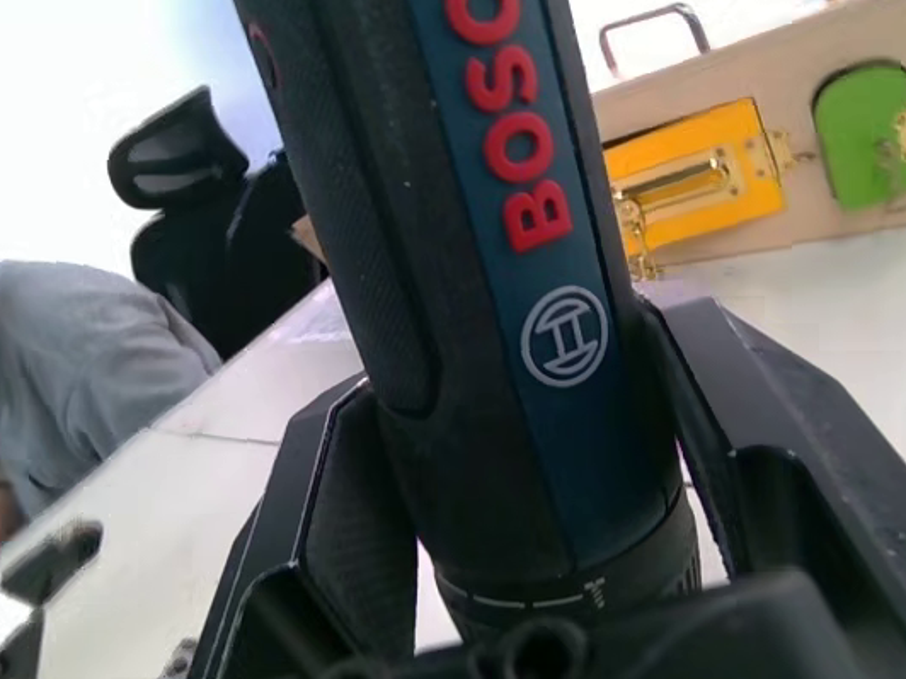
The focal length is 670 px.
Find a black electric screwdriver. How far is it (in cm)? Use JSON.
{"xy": [414, 43], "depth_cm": 5.7}
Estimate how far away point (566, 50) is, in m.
0.063
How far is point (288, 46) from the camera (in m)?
0.060
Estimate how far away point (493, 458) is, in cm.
7.0
